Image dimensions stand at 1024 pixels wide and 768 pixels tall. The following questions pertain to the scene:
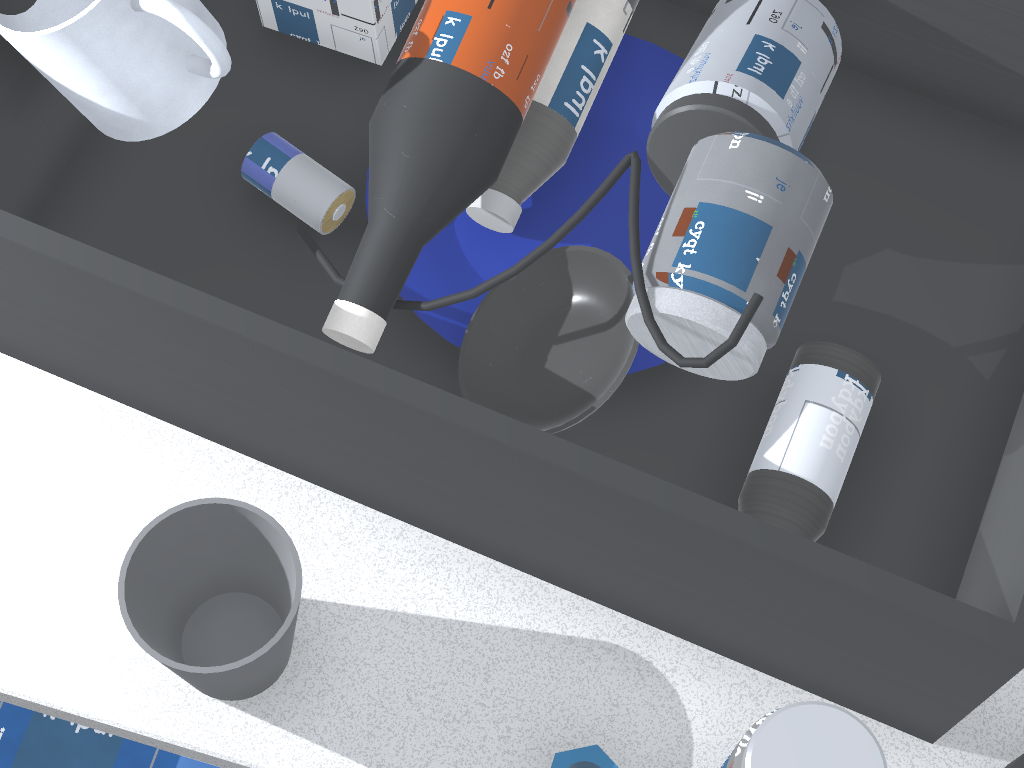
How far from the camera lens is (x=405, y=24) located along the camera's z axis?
1084mm

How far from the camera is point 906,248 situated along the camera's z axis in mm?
1032

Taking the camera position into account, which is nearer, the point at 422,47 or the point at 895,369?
the point at 422,47

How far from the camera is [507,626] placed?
3.051ft

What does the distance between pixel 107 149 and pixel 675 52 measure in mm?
357

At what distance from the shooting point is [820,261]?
3.367ft

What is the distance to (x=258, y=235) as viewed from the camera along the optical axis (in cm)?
101.8

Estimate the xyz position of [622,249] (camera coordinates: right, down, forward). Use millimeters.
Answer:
(66, -80, 1020)

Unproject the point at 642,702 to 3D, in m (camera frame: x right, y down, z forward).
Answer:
(0.069, 0.170, 0.916)

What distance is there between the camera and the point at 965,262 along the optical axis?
1.03 metres

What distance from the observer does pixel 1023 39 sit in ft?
3.27

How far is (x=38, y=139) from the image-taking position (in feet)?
3.23

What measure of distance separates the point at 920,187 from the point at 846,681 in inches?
12.97

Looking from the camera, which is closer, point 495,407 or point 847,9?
point 495,407

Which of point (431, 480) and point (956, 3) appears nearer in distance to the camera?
point (431, 480)

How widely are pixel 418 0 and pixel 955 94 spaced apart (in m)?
0.34

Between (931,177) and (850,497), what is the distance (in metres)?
0.22
